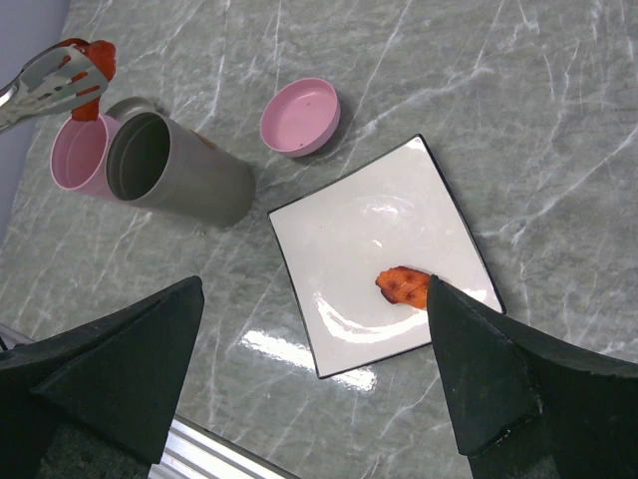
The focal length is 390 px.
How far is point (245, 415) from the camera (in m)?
0.50
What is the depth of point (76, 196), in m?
0.71
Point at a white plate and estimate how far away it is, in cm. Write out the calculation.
Position in the image: (391, 214)
Opposite edges: (295, 292), (464, 222)
Span in pixels = sqrt((464 - 295)**2 + (292 - 222)**2) = 183 px
Physical span ~ 21.1 cm
Distance from the camera = focal length * physical span / span in pixels = 390 * 21.1 / 183 = 45.0 cm
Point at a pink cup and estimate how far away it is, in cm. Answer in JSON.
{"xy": [81, 144], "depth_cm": 52.1}
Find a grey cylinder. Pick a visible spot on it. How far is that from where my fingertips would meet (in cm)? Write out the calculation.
Where the fingertips would meet: pixel (312, 286), depth ~ 14.9 cm
Grey cylinder: pixel (211, 192), depth ~ 47.6 cm
Ahead = object depth - fingertip depth = 47.6 - 14.9 = 32.7 cm
Right of the fingertips ~ -13.4 cm
Down from the fingertips ~ -7.3 cm
Distance = sqrt(ahead**2 + right**2 + down**2) = sqrt(32.7**2 + (-13.4)**2 + (-7.3)**2) = 36.1 cm
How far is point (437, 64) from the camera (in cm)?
47.0
